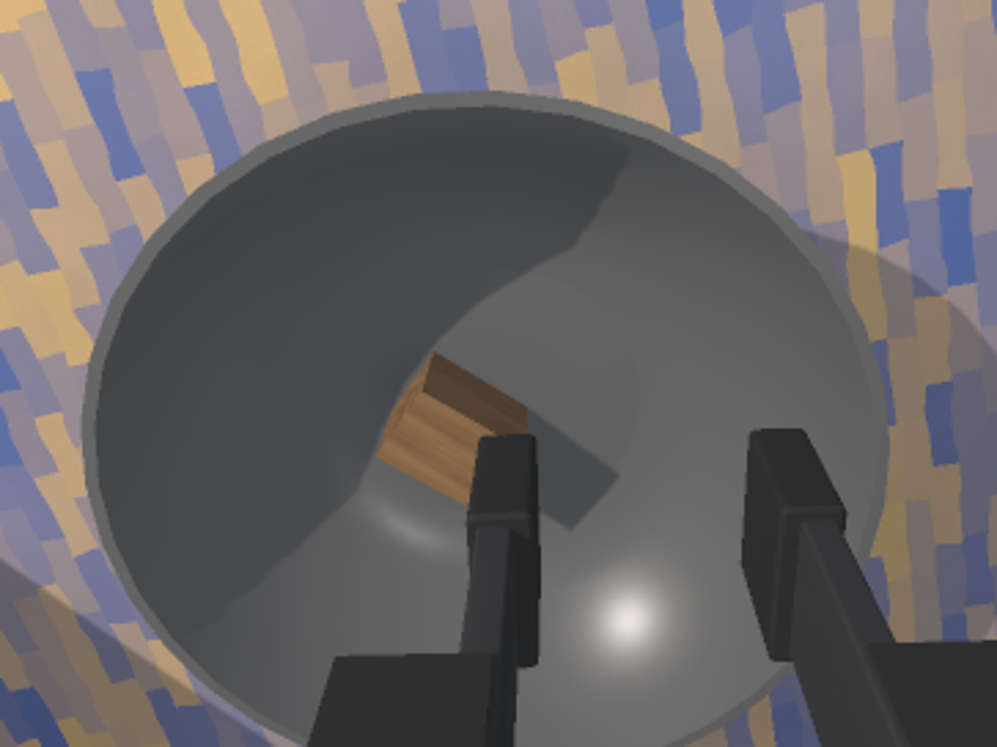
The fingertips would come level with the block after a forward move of ten centimetres.
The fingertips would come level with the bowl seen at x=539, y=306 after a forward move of twelve centimetres.
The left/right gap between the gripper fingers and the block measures four centimetres left.
